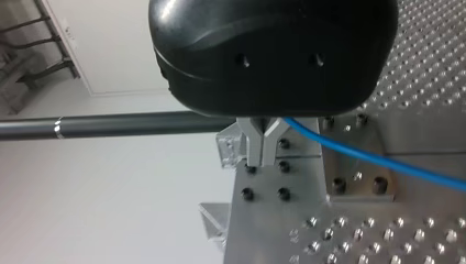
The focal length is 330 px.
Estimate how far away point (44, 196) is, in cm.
127.2
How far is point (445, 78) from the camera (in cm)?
35.8
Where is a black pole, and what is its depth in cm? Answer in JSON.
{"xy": [126, 124], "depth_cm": 43.4}
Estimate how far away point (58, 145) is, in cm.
149.6
